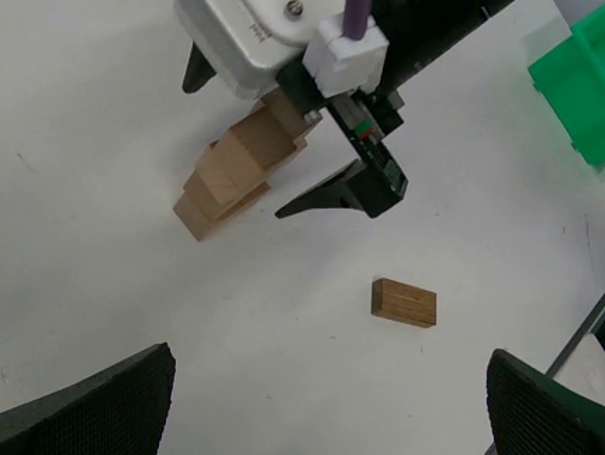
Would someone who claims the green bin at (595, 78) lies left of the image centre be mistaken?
yes

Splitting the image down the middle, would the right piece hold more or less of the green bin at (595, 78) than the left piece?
more

